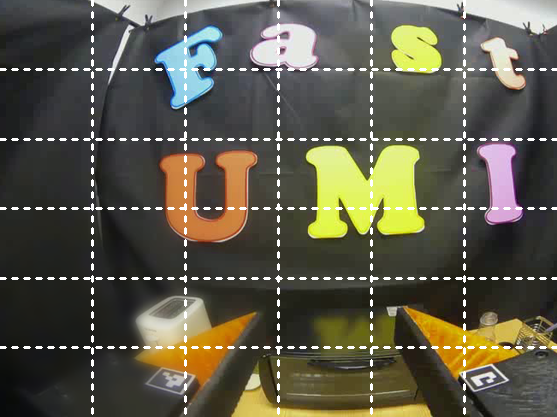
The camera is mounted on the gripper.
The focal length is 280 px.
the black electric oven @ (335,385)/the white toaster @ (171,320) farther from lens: the white toaster
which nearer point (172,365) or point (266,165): point (172,365)
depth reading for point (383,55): 27.9 inches
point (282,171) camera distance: 29.8 inches
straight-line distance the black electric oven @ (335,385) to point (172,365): 16.1 inches
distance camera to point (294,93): 29.7 inches
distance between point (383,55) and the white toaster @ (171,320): 41.1 inches
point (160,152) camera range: 31.7 inches
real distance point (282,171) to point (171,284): 20.4 inches
